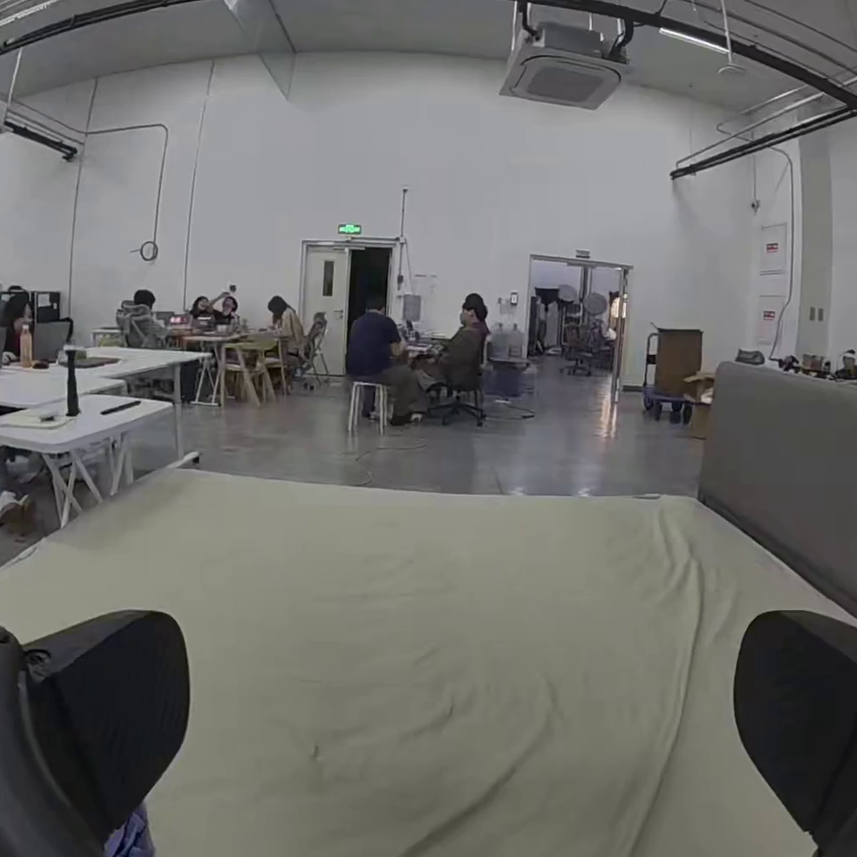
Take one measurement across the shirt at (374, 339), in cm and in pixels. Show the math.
Real size ≈ 56.5 cm
Endpoints: (369, 375), (378, 312)
Size in the image = √((378 - 369)² + (375 - 312)²) = 64 px
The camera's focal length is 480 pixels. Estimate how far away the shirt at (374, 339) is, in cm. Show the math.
Depth = focal length × real size / size in the image = 480 × 56.5 / 64 = 423.8 cm
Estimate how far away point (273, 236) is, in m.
6.907
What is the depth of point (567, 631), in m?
0.865
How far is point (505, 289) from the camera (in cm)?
728.5
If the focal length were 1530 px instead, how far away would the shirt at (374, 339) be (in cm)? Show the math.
Depth = focal length × real size / size in the image = 1530 × 56.5 / 64 = 1350.7 cm
